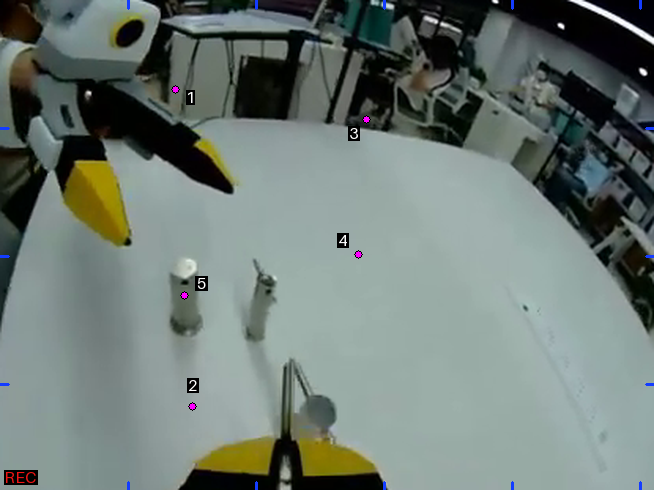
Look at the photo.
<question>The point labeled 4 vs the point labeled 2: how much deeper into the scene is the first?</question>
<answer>Roughly 17.3 cm</answer>
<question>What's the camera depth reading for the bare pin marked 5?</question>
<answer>Roughly 20.3 cm</answer>
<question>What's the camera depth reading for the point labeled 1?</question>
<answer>Roughly 183.5 cm</answer>
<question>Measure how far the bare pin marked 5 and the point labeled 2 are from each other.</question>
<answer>Roughly 7.7 cm</answer>
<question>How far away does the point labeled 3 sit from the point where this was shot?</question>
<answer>Roughly 252.1 cm</answer>
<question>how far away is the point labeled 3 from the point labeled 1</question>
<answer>Roughly 142.8 cm</answer>
